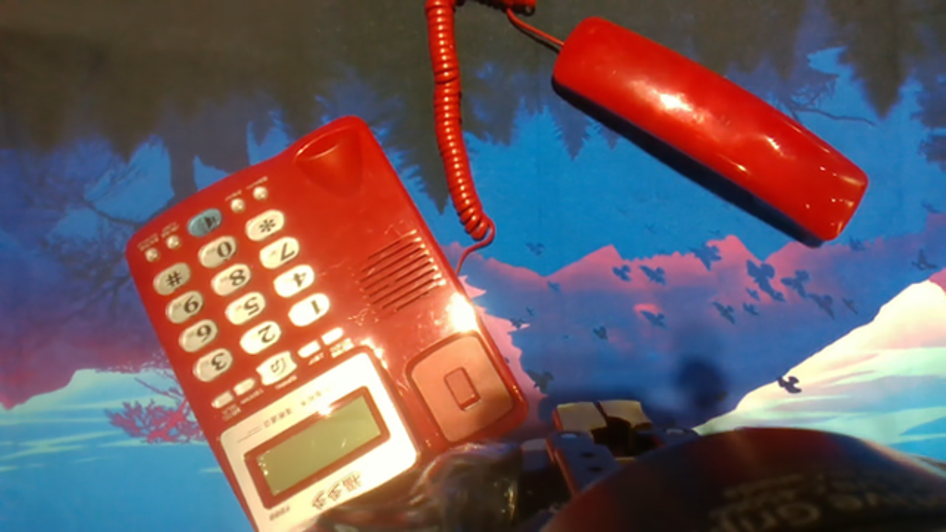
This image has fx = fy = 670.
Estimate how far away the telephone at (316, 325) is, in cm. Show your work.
Actual size ≈ 19.5 cm
Edge pixels: (236, 173), (395, 476)
Apparent size = √((395 - 236)² + (476 - 173)²) = 342 px
Depth = focal length × actual size / apparent size = 670 × 19.5 / 342 = 38.2 cm
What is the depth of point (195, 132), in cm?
41.4
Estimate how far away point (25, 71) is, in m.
0.412
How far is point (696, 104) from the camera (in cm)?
37.8
